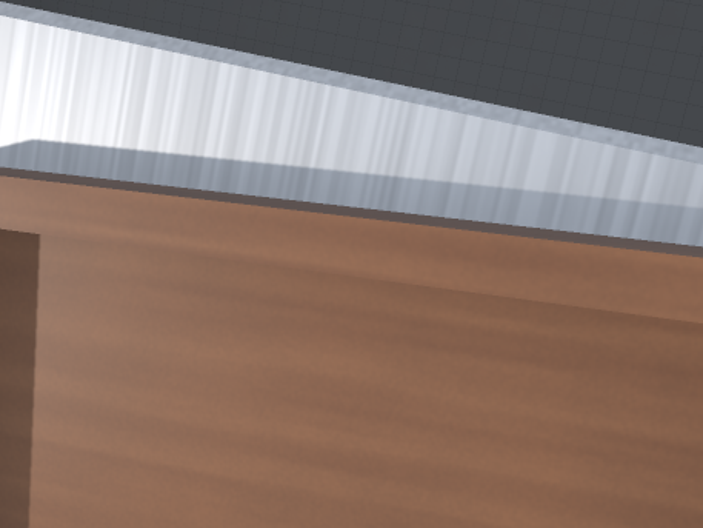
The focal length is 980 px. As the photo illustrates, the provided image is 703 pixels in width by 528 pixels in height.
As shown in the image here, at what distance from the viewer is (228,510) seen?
13.9cm

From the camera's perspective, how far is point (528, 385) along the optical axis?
0.409 ft

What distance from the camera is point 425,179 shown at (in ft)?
0.423

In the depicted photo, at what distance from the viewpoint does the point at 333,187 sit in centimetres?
13.3

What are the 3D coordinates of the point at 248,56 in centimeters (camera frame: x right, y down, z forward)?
(-1.4, -2.9, 13.6)

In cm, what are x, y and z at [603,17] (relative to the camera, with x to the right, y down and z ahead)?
(24.2, -23.6, 94.9)

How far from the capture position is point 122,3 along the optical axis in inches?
43.15

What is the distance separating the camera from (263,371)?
0.135m

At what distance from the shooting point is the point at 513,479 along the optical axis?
12.7cm

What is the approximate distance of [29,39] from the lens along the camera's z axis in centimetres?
14.4

